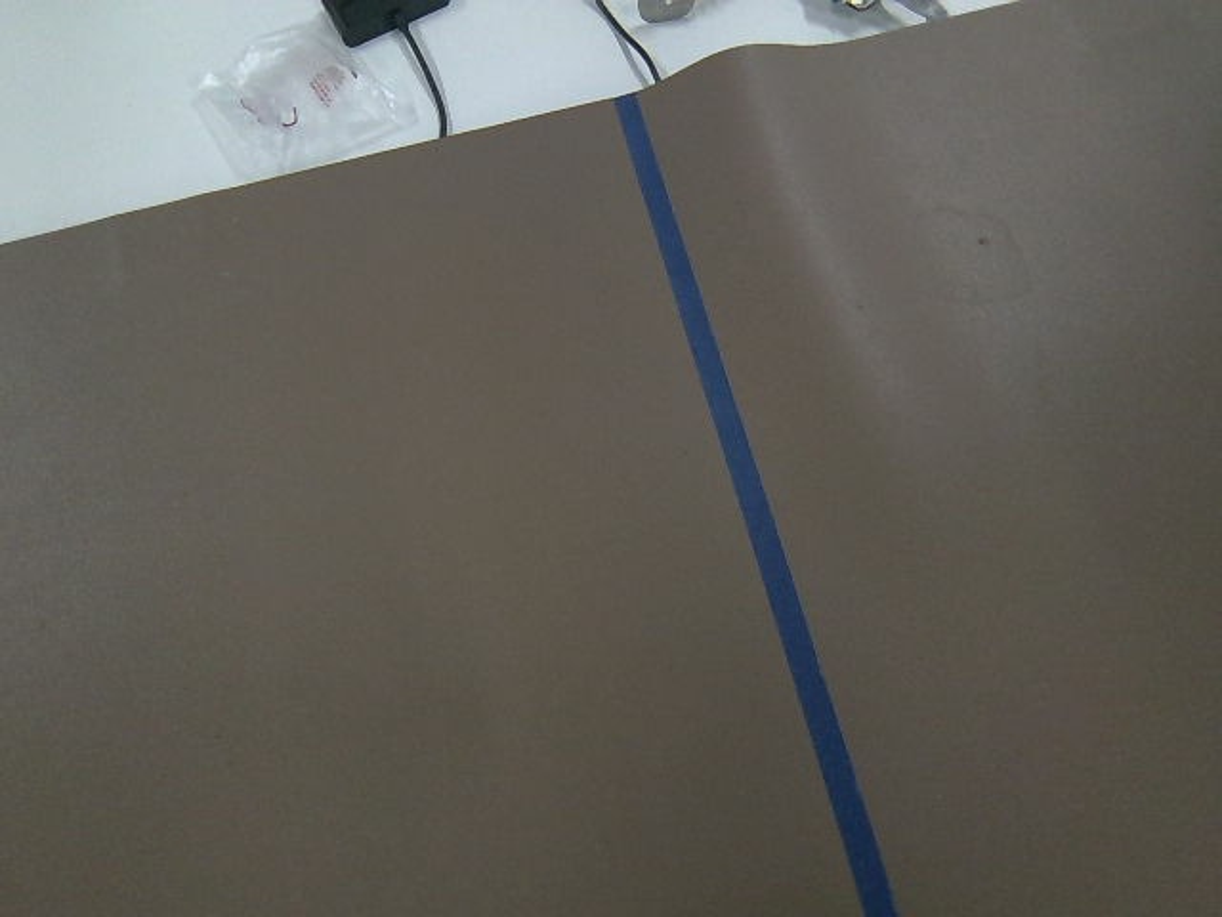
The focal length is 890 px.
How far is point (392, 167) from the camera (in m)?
0.393
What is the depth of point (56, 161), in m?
0.542
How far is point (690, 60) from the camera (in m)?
0.541
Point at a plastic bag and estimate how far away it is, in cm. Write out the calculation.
Position in the image: (294, 106)
Edge pixels: (219, 148), (360, 67)
Size in pixels = sqrt((360 - 219)^2 + (148 - 67)^2) = 163 px
Actual size: about 9.9 cm
Depth = focal length * actual size / size in pixels = 890 * 9.9 / 163 = 54.1 cm
